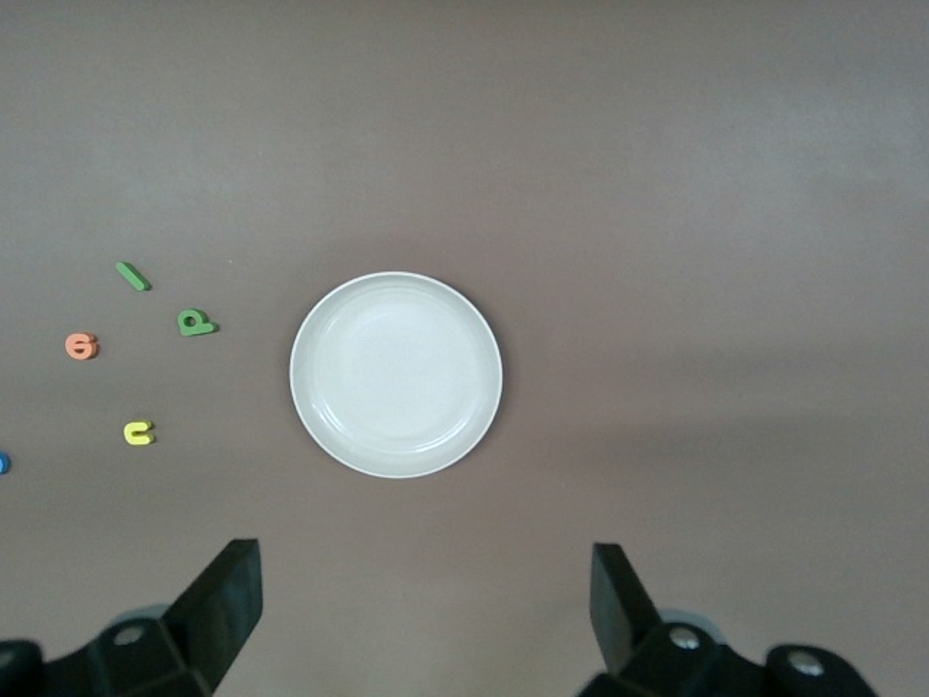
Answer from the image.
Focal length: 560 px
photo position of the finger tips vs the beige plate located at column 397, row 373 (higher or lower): lower
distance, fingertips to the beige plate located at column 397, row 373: 388 millimetres
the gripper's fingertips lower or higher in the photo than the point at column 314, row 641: higher
